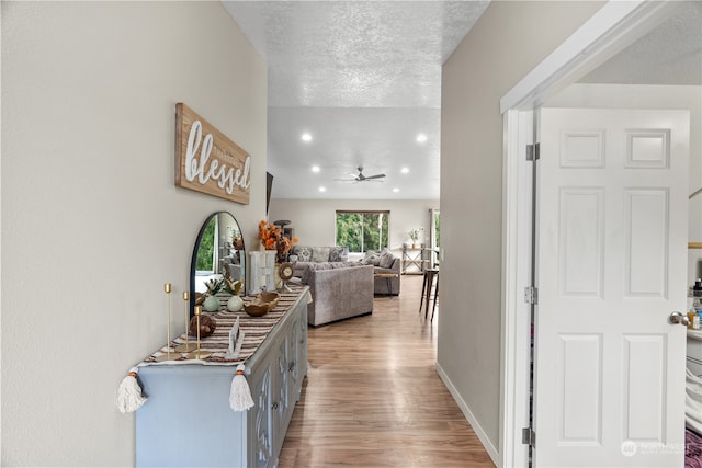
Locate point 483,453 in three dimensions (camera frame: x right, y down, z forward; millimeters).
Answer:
(821, 1362, 2057)

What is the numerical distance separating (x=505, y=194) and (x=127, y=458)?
6.94ft

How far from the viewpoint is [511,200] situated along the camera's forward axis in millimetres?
1818

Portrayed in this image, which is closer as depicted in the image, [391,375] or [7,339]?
[7,339]

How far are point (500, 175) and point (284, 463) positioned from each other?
2.12m

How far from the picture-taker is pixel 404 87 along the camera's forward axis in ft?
11.6

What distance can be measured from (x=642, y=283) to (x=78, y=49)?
2.65 metres

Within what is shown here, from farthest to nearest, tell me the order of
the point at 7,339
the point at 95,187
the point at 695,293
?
the point at 695,293 > the point at 95,187 > the point at 7,339

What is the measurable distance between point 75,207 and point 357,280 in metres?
4.53

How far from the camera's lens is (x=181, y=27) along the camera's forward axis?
1.65 m

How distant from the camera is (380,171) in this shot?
8359mm

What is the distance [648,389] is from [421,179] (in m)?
7.58

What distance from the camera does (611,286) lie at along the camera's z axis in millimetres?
1767

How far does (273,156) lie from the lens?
742 cm

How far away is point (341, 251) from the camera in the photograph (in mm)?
9938

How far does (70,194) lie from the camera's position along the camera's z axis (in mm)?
1024

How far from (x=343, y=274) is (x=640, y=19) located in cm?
446

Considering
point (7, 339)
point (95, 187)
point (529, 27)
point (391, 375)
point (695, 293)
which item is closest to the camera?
point (7, 339)

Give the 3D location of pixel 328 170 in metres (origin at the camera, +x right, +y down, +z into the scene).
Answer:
(-0.57, -1.62, 8.42)

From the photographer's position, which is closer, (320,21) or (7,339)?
(7,339)

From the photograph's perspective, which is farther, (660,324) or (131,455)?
(660,324)

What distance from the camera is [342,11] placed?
7.21ft

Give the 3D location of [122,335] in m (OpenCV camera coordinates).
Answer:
(-0.86, 0.38, 1.25)
